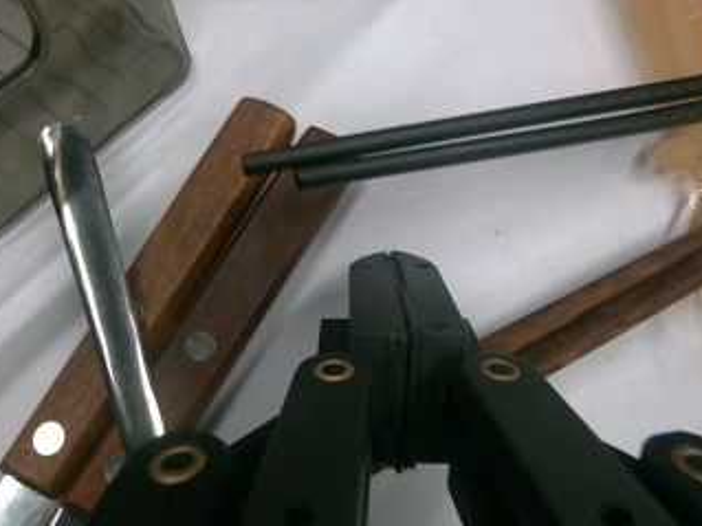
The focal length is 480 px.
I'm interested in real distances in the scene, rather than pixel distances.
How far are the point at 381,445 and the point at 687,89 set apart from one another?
115 millimetres

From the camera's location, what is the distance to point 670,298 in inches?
4.48

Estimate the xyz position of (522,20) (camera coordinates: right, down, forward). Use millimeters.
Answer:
(55, -78, 153)

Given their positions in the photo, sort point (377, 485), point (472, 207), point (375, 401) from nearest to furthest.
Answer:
1. point (375, 401)
2. point (377, 485)
3. point (472, 207)

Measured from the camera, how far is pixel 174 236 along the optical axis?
107 mm

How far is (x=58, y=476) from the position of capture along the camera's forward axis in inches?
3.51

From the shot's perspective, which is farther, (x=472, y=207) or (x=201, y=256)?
(x=472, y=207)

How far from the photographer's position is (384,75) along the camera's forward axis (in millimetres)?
143

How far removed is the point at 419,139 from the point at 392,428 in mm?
62

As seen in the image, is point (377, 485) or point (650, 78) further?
point (650, 78)

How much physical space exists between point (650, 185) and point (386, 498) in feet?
0.352

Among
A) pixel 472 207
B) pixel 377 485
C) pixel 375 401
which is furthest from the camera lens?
pixel 472 207

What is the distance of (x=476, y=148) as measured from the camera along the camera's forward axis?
10.8 cm

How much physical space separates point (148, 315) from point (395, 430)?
0.058 m

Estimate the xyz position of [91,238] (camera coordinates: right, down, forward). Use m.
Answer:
(-0.054, -0.005, 0.099)

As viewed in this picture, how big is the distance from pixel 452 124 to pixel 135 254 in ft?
0.271

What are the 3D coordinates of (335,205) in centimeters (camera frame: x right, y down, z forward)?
(-0.4, -1.4, 12.1)

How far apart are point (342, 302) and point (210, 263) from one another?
32 millimetres

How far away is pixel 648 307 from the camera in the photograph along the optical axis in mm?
113

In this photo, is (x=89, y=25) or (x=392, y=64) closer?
(x=89, y=25)

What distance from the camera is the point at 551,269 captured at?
4.76 inches

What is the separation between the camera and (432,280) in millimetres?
89

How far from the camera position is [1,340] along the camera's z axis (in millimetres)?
109
